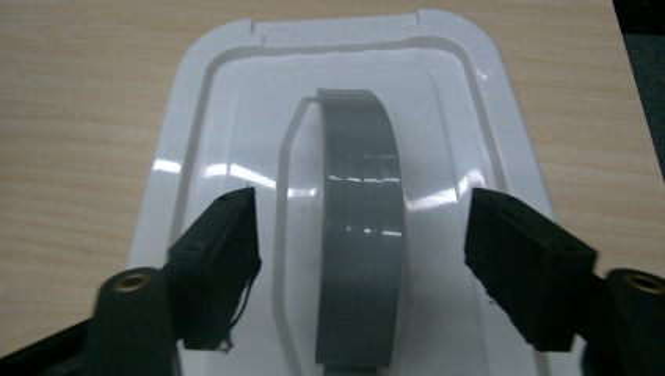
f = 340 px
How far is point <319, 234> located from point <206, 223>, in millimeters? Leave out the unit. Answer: 77
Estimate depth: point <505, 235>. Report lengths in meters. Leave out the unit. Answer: 0.080
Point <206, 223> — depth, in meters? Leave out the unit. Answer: 0.077
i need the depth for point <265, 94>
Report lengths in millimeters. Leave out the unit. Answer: 180
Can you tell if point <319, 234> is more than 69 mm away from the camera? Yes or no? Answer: Yes
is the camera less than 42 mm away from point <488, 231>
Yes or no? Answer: No
